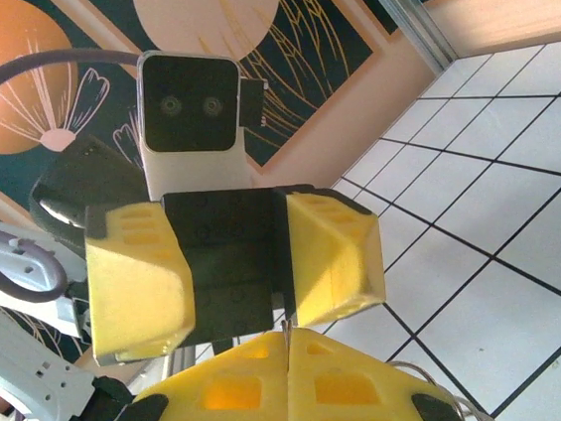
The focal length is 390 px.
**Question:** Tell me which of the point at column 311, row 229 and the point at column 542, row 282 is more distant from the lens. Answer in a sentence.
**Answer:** The point at column 542, row 282 is the more distant one.

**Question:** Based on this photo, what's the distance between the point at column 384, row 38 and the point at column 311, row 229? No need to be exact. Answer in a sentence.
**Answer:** It's about 71 cm.

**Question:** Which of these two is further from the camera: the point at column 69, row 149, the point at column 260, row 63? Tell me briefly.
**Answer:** Probably the point at column 260, row 63.

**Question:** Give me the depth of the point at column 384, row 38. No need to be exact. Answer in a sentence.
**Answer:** It's about 74 cm away.

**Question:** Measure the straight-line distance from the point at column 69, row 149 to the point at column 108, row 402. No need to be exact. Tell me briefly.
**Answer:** Around 37 cm.

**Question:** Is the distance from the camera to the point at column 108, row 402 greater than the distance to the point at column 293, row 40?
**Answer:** no

